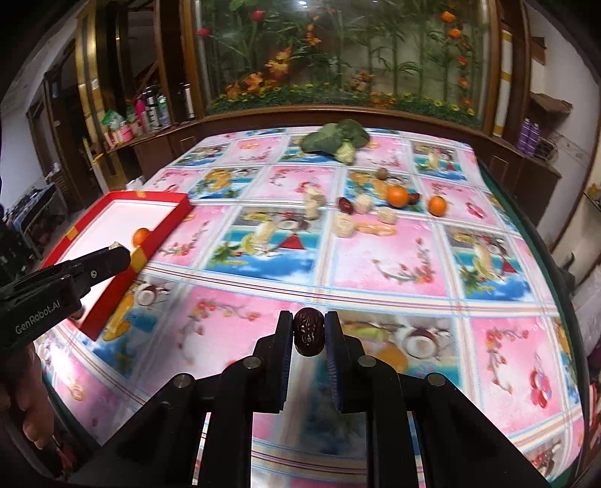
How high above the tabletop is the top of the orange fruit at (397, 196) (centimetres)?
3
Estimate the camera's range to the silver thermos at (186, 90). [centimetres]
112
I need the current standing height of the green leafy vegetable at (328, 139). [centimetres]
6
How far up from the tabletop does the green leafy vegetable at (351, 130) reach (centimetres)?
8
